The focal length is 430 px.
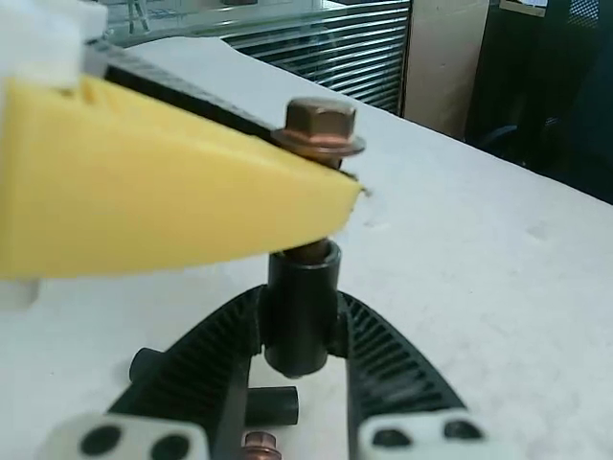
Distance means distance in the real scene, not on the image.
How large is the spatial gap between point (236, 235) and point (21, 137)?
0.125 feet

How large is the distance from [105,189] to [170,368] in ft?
0.16

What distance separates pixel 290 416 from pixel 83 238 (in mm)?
167

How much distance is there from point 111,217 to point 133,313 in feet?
0.69

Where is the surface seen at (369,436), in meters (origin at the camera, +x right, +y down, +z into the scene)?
(0.009, 0.036, 0.076)

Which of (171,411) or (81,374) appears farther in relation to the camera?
(81,374)

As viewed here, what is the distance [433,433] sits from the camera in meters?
0.08

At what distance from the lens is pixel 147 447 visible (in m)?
0.07

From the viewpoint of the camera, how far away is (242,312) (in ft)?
0.39

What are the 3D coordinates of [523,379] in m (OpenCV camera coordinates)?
(0.116, 0.083, 0.242)

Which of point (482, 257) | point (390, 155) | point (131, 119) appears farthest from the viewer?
point (390, 155)

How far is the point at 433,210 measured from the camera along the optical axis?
0.36 meters

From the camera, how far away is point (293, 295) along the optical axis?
4.69 inches

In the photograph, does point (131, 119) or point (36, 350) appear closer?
point (131, 119)

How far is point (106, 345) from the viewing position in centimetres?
23.7

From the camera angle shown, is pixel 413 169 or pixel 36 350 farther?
pixel 413 169

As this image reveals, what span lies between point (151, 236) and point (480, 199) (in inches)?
14.12

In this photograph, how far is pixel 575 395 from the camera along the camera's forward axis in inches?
9.31

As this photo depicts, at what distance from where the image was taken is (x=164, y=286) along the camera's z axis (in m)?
0.27

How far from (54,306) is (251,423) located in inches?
5.54

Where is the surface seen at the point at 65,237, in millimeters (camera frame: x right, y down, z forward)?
(-35, 1, 60)

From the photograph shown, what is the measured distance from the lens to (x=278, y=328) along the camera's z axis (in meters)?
0.12

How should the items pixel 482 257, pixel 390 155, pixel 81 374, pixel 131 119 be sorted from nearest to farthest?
pixel 131 119 → pixel 81 374 → pixel 482 257 → pixel 390 155
